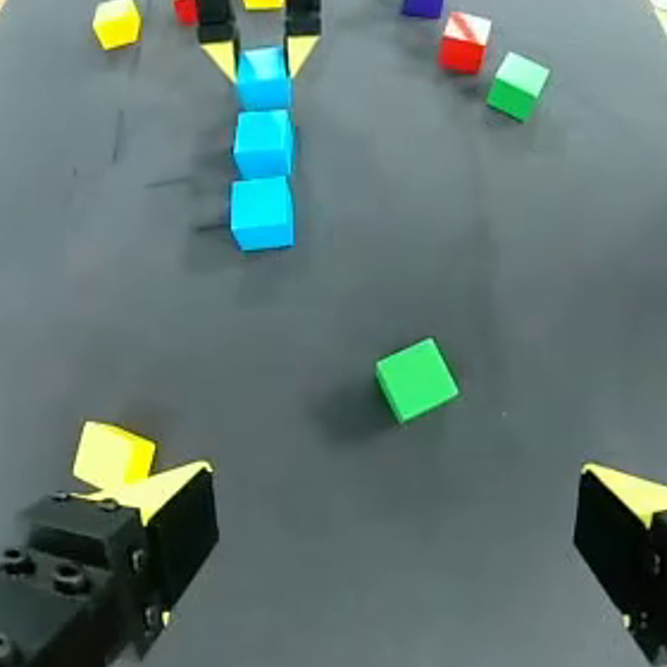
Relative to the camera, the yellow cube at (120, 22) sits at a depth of 12.5 in.
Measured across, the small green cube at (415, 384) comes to 1.2 in.
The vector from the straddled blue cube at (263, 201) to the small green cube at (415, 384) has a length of 4.9 in.
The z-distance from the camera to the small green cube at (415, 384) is 9.1 in.
